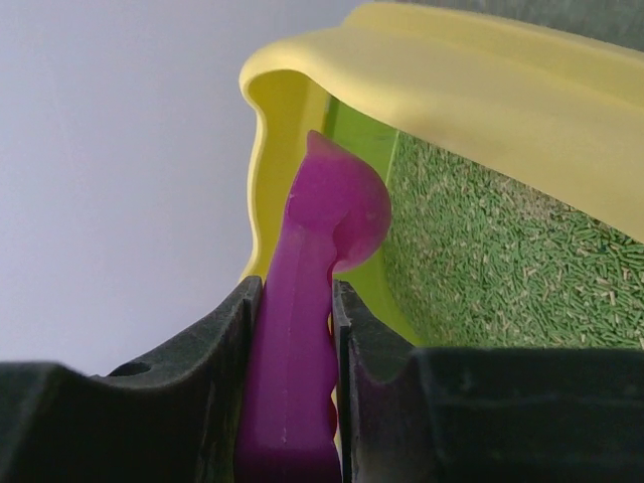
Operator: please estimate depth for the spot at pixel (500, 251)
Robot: ~0.28 metres
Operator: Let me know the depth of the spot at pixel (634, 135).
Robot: ~0.13 metres
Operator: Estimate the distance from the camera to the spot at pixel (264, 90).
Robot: ~0.29 metres
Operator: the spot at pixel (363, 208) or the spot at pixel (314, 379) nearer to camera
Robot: The spot at pixel (314, 379)
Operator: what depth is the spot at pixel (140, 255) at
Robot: ~0.58 metres
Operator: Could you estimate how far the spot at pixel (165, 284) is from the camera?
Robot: ~0.64 metres
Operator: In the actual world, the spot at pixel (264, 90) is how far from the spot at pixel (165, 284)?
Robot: ~0.44 metres
